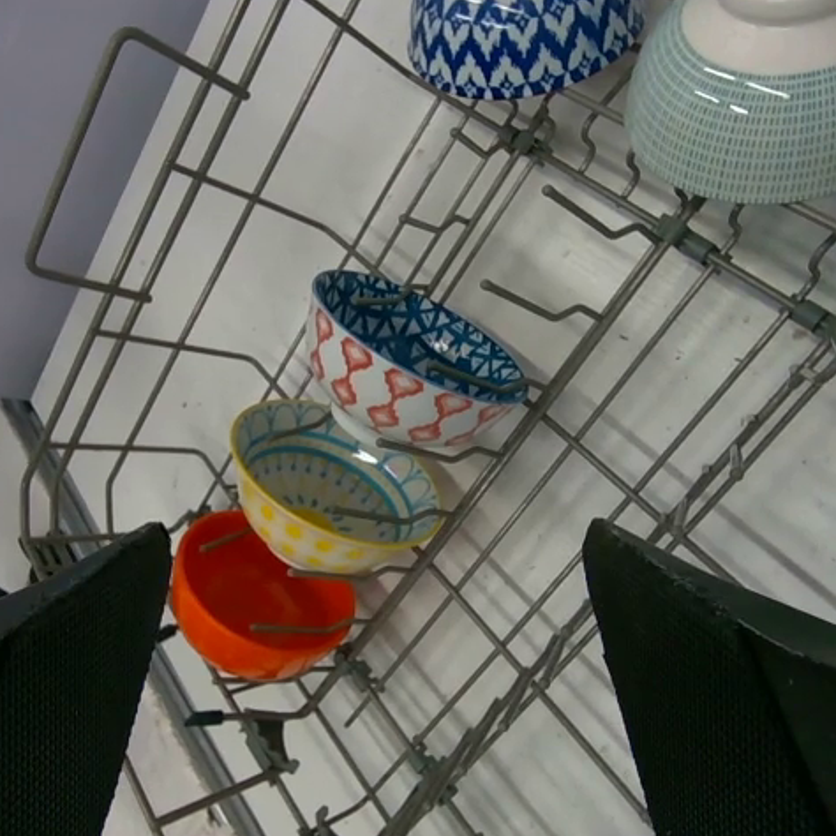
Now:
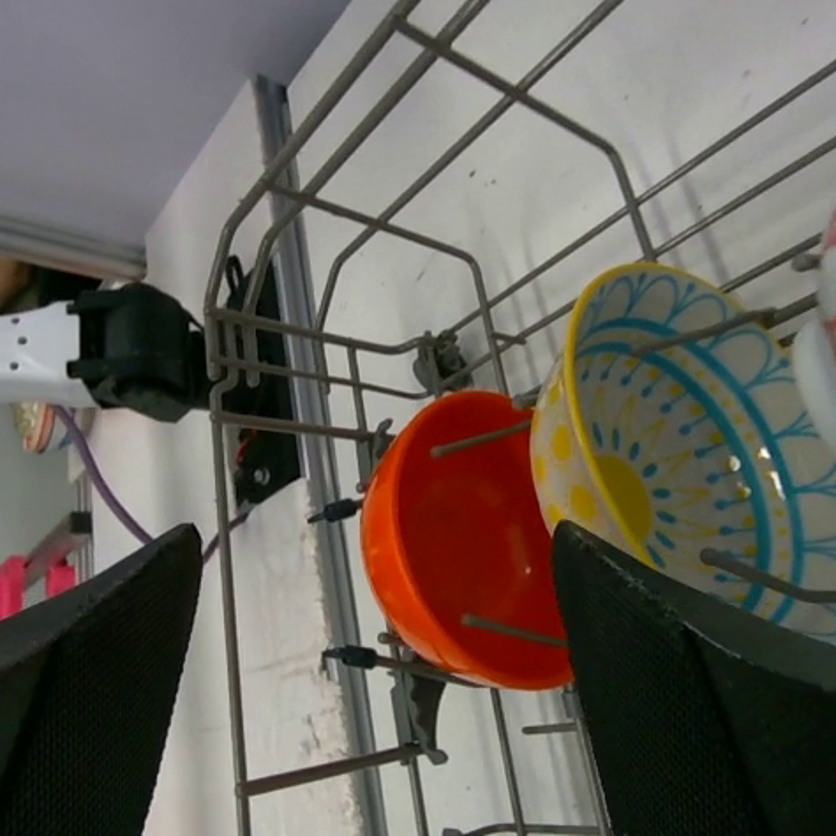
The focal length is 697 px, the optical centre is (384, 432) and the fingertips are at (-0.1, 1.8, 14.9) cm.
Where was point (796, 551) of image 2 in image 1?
[407, 503]
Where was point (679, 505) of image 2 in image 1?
[345, 513]
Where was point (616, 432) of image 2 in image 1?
[300, 496]
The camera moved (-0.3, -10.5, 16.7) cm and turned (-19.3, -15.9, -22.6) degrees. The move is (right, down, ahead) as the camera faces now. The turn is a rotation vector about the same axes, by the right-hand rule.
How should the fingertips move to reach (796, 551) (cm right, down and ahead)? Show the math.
Match in image 1: (407, 503)
Lens distortion: small
With the camera's turn undone = (407, 503) rotated by (19.3, 15.9, 22.6) degrees = (623, 312)
Disparity in y = 312 - 551 = -239 px
Pixels from centre = 312 - 432 = -120 px
Depth = (focal length * move down - pixels from centre * move ahead) / disparity = (697 * (-10.5) - (-120) * 16.7) / (-239) = (-7318.5 - (-2004)) / (-239) = -5314.5 / (-239) = 22.2 cm
Right of the camera: about 13.3 cm
Down from the camera: about 3.8 cm
Offset = (right, down, depth) - fingertips = (13.3, 3.8, 22.2) - (-0.1, 1.8, 14.9) = (13.4, 2.0, 7.3) cm
Is that point where the fingertips would close? no
